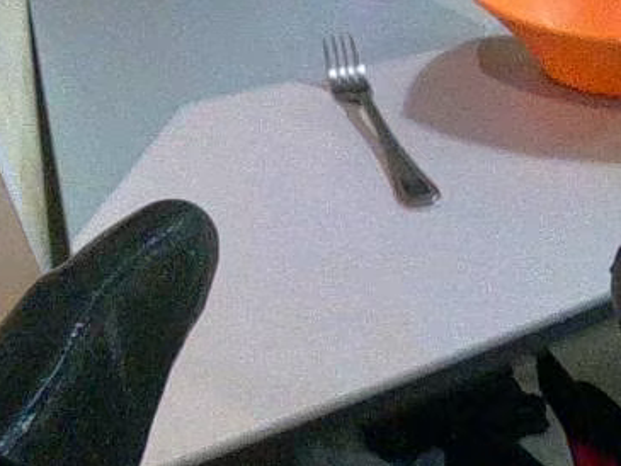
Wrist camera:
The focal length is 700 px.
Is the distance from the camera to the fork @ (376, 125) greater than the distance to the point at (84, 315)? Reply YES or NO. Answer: YES
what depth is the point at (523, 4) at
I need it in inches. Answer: 17.3 inches
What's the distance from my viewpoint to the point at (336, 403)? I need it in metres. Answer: 0.234 metres
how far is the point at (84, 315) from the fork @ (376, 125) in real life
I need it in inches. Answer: 13.0 inches
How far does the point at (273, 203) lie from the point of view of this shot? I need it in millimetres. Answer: 339 millimetres
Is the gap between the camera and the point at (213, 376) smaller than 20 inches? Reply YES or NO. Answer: YES
